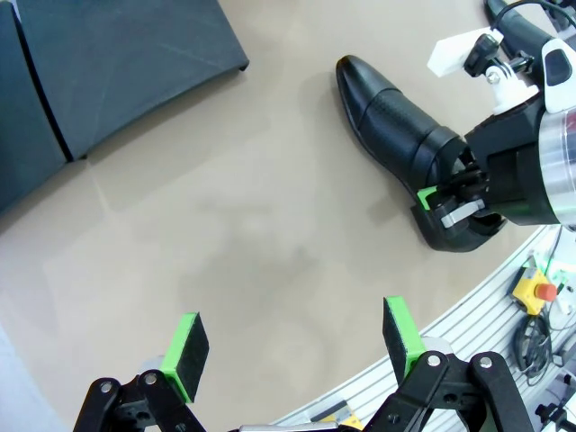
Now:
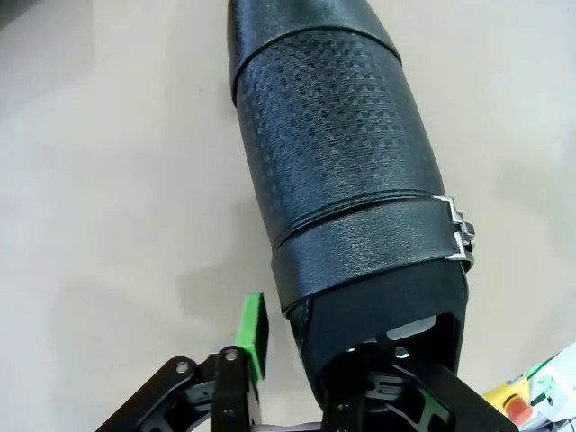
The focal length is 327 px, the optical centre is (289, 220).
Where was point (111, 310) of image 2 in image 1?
[307, 255]
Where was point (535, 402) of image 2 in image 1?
[558, 291]
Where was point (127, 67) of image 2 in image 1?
[293, 127]
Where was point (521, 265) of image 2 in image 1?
hidden
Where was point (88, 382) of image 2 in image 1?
[290, 325]
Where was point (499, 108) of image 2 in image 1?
[445, 108]
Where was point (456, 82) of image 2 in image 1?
[424, 104]
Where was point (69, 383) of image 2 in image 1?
[273, 336]
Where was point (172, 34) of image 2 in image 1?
[310, 110]
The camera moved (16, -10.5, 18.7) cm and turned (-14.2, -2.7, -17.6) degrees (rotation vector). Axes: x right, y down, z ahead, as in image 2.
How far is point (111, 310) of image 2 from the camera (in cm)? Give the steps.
Match in image 1: (307, 255)
Lens distortion: too large to triangulate
Estimated depth: about 19.2 cm
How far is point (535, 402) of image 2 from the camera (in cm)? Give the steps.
Match in image 1: (558, 291)
Lens distortion: too large to triangulate
Estimated depth: about 38.2 cm
